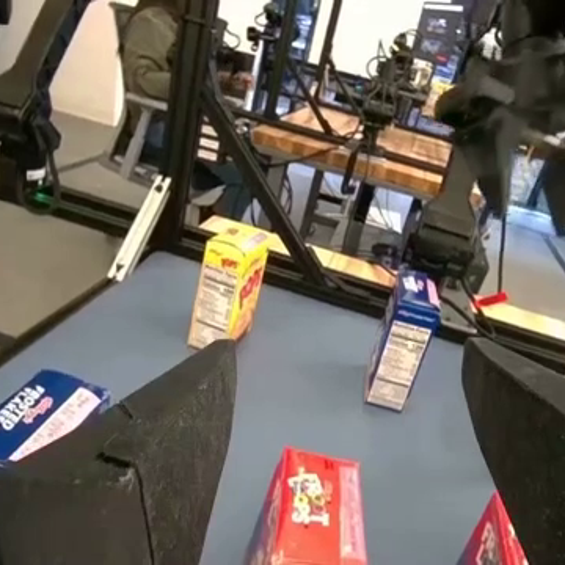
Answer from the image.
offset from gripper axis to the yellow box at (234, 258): Left 8.5 cm; down 9.7 cm.
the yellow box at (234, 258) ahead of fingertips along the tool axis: 36.5 cm.
